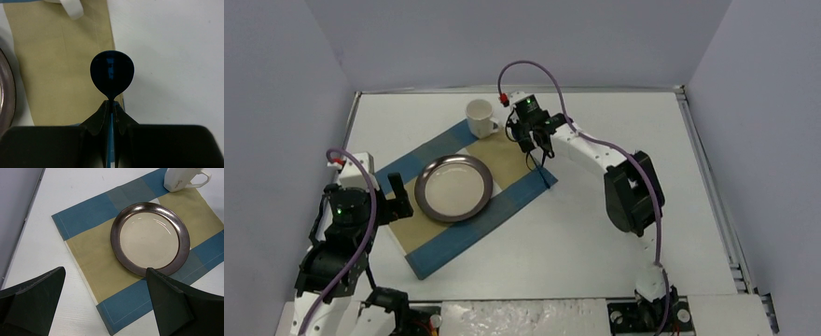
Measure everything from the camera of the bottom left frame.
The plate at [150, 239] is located 27.9cm from the end effector's fingertips.
